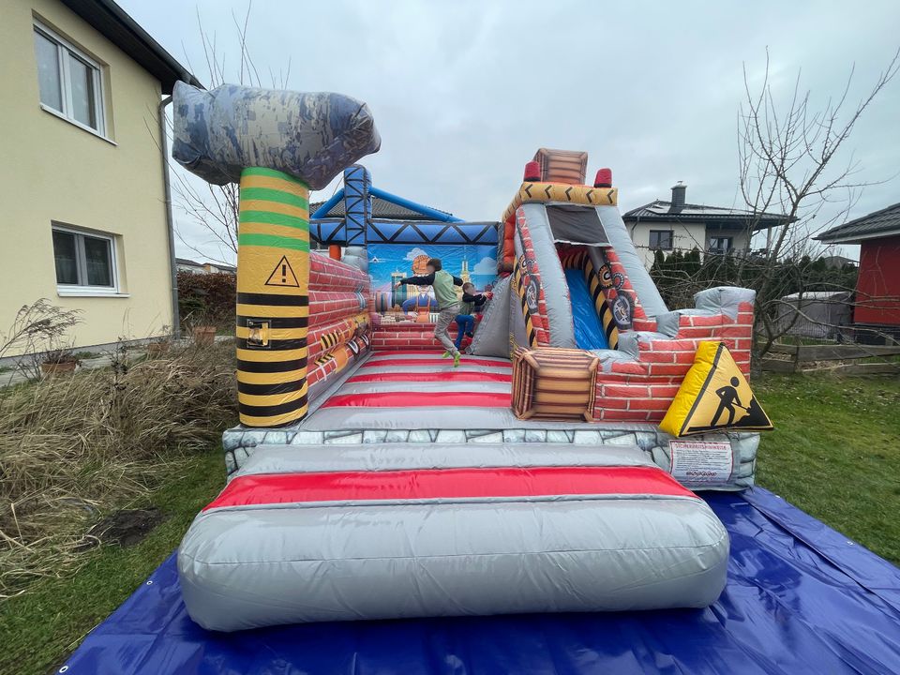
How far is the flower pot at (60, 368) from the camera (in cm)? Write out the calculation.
Edges: (41, 369), (77, 367)
Real span ≈ 28.5 cm
Apparent span = √((77 − 41)² + (369 − 367)²) = 36 px
Focal length ≈ 390 px
Distance from the camera = focal length × real span ÷ apparent span = 390 × 28.5 ÷ 36 = 308.8 cm
